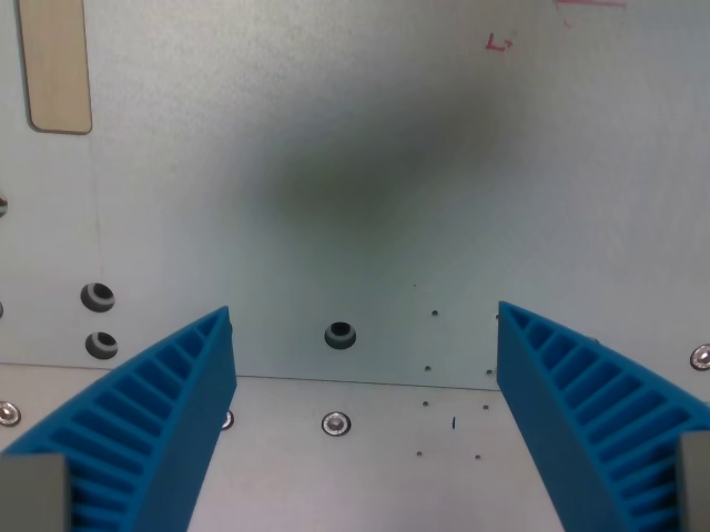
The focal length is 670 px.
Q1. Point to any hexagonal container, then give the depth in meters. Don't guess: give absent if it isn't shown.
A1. absent

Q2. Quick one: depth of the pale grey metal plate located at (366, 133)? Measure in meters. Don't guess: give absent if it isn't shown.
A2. 0.343 m

